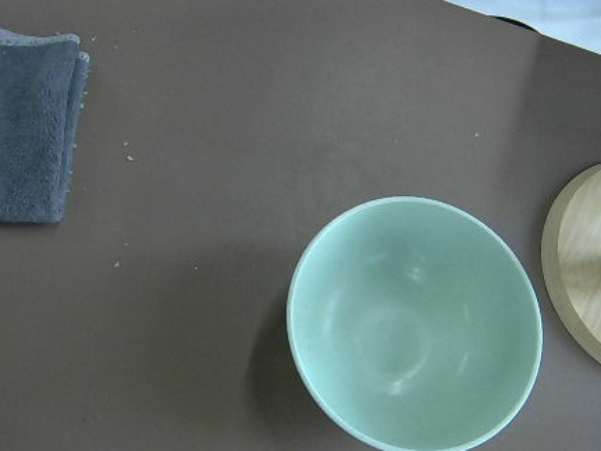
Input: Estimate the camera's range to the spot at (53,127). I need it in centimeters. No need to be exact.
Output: ~38 cm
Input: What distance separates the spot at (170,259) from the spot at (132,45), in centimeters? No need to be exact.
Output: ~15 cm
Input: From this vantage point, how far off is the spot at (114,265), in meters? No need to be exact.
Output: ~0.37 m
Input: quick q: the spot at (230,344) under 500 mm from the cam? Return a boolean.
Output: true
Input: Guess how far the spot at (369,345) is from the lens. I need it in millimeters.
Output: ~371 mm
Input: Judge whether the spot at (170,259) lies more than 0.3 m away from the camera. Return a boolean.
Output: true
